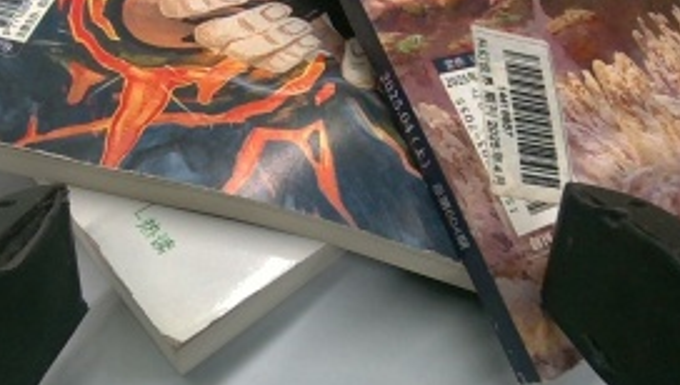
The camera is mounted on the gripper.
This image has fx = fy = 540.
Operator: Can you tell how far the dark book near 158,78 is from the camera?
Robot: 109 mm
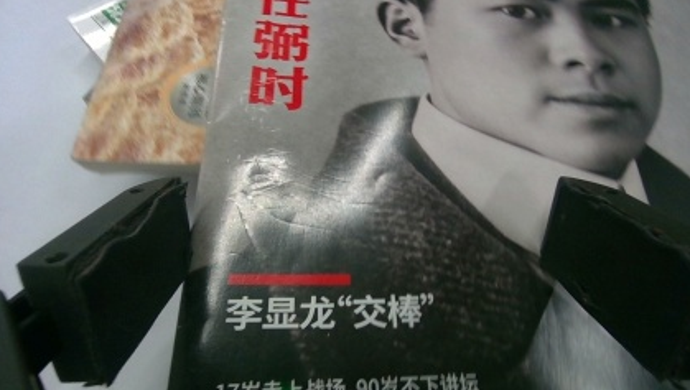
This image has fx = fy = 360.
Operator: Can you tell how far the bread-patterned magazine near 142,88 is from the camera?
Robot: 115 mm
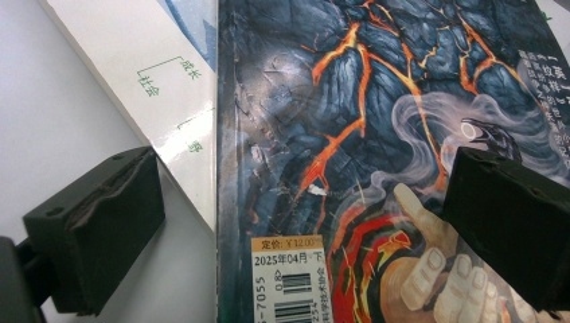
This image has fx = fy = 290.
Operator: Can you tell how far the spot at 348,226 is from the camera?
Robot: 86 mm
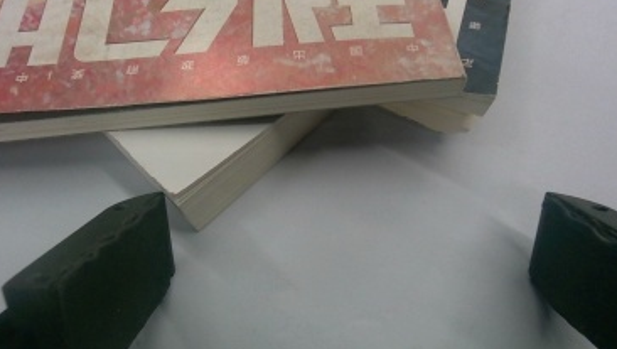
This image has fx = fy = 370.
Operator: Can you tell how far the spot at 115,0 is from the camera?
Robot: 97 mm
